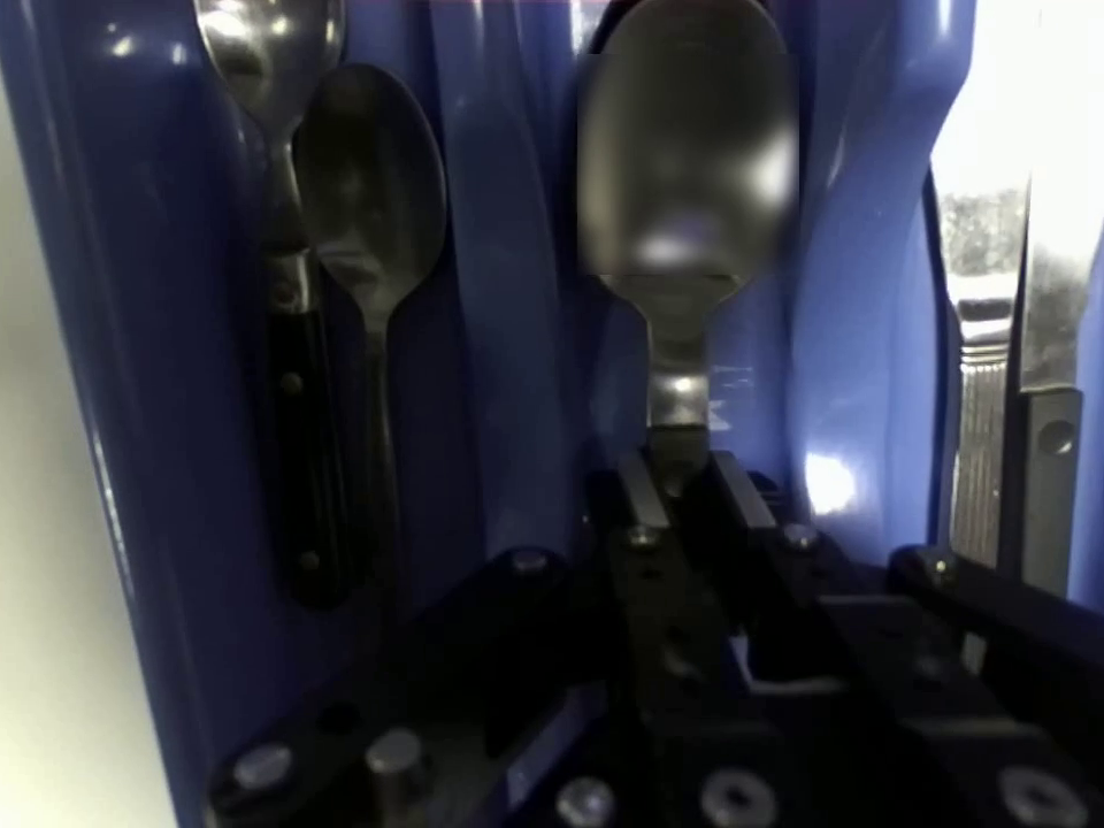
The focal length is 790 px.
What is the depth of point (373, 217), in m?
0.154
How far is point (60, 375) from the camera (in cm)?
17.7
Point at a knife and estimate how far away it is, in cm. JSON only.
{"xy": [1080, 36], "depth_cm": 14.8}
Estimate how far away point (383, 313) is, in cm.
16.2
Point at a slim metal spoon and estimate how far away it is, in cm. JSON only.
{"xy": [687, 139], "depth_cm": 14.6}
